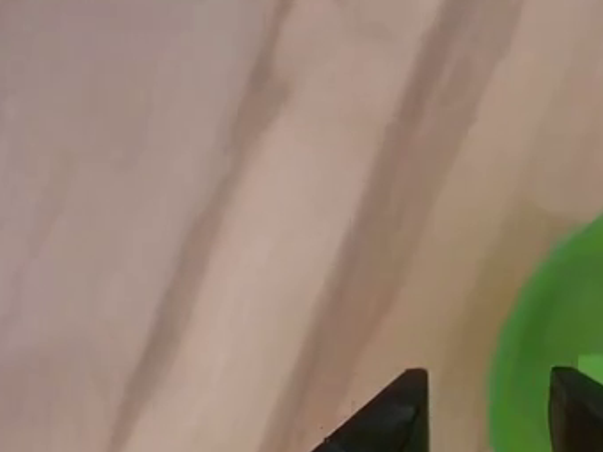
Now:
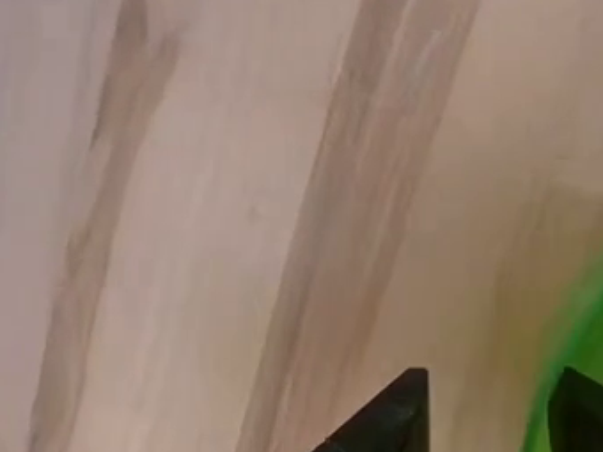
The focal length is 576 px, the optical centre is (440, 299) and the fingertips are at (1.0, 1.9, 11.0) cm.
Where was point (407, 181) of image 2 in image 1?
[427, 197]
